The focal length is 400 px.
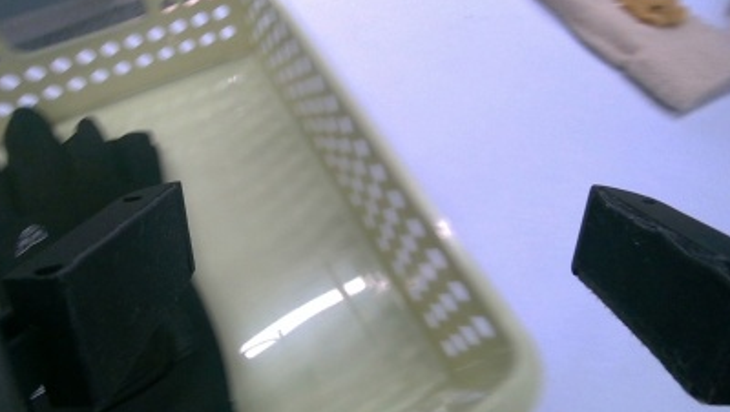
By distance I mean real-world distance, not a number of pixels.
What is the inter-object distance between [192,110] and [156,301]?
229 millimetres

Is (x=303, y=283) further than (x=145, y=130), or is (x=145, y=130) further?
(x=145, y=130)

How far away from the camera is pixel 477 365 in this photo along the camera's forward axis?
6.35 inches

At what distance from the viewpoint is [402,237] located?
0.589 feet

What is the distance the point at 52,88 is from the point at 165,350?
18.8 centimetres

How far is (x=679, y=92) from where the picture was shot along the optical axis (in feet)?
0.93

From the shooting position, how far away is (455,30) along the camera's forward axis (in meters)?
0.32

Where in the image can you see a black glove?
(61, 161)

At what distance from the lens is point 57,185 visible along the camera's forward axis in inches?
8.20

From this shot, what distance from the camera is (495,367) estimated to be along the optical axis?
148 millimetres

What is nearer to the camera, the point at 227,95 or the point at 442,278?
the point at 442,278

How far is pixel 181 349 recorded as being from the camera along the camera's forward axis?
183 mm

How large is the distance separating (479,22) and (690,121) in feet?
0.56

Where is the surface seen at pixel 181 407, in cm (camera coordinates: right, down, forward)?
(-8.3, 9.1, 17.6)

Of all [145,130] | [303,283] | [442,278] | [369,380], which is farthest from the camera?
[145,130]

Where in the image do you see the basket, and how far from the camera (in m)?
[400,254], 0.190 m

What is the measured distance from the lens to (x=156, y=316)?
0.237 ft

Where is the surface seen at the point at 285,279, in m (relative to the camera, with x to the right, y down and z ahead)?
(-0.044, 0.040, 0.216)

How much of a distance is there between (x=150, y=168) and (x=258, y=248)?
0.08 metres
